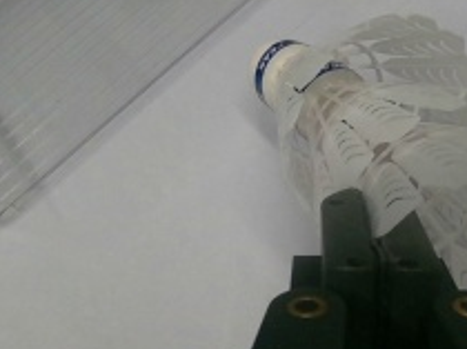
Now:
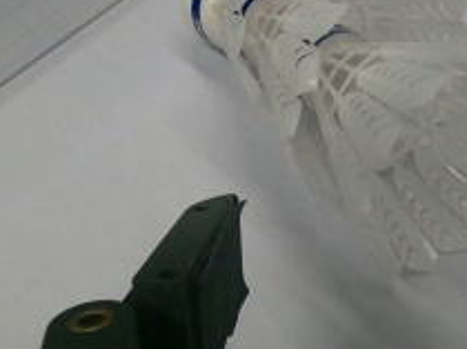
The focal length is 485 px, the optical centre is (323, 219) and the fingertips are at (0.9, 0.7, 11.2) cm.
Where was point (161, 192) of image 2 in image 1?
[221, 259]
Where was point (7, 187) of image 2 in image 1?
[93, 242]
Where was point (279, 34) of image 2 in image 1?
[337, 121]
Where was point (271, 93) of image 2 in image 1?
[316, 179]
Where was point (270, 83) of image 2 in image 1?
[317, 170]
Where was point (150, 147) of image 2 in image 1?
[212, 210]
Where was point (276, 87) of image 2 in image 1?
[322, 177]
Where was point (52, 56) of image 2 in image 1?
[133, 106]
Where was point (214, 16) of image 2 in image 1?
[277, 83]
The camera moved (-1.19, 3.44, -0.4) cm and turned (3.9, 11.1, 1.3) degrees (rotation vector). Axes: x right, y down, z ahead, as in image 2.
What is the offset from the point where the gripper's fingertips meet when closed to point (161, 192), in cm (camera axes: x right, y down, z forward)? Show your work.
Same point in image 1: (221, 259)
Lens distortion: small
Without the rotation = (221, 259) rotated by (-3.9, -11.1, -1.3) degrees = (117, 300)
Shift in y = 300 - 192 = 108 px
Pixels from centre = 300 - 219 = 81 px
Depth = (focal length * move down - pixels from centre * move ahead) / shift = (485 * 3.44 - 81 * (-0.4)) / 108 = (1668.4 - (-32.4)) / 108 = 1700.8 / 108 = 15.7 cm
Right of the camera = (x - centre x) * depth / focal length = (161 - 323) * 15.7 / 485 = -5.2 cm
Down from the camera = (y - centre y) * depth / focal length = (192 - 219) * 15.7 / 485 = -0.9 cm
From the fingertips = (right, down, depth) - fingertips = (-5.2, -0.9, 15.7) - (0.9, 0.7, 11.2) = (-6.1, -1.6, 4.5) cm
Between the fingers? no
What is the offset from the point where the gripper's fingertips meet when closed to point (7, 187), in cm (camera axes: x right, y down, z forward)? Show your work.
Same point in image 1: (93, 242)
Lens distortion: small
Without the rotation = (93, 242) rotated by (-3.9, -11.1, -1.3) degrees = (-36, 287)
Shift in y = 287 - 187 = 100 px
Pixels from centre = 287 - 219 = 68 px
Depth = (focal length * move down - pixels from centre * move ahead) / shift = (485 * 3.44 - 68 * (-0.4)) / 100 = (1668.4 - (-27.2)) / 100 = 1695.6 / 100 = 17.0 cm
Right of the camera = (x - centre x) * depth / focal length = (7 - 323) * 17.0 / 485 = -11.1 cm
Down from the camera = (y - centre y) * depth / focal length = (187 - 219) * 17.0 / 485 = -1.1 cm
From the fingertips = (right, down, depth) - fingertips = (-11.1, -1.1, 17.0) - (0.9, 0.7, 11.2) = (-12.0, -1.8, 5.8) cm
Between the fingers? no
